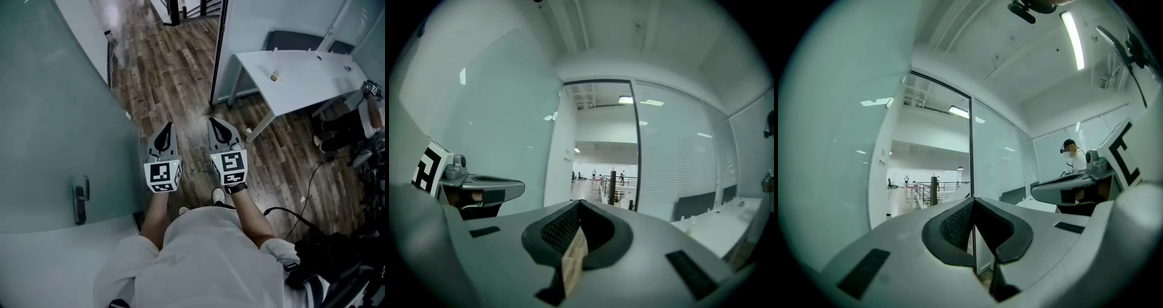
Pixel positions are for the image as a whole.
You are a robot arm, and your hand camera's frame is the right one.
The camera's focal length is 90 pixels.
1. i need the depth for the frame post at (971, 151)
Approximately 0.97 m
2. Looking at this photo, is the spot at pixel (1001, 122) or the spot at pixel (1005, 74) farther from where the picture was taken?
The spot at pixel (1005, 74)
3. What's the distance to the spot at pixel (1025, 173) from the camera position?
Approximately 1.72 m
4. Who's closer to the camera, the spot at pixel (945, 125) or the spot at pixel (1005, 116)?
The spot at pixel (1005, 116)
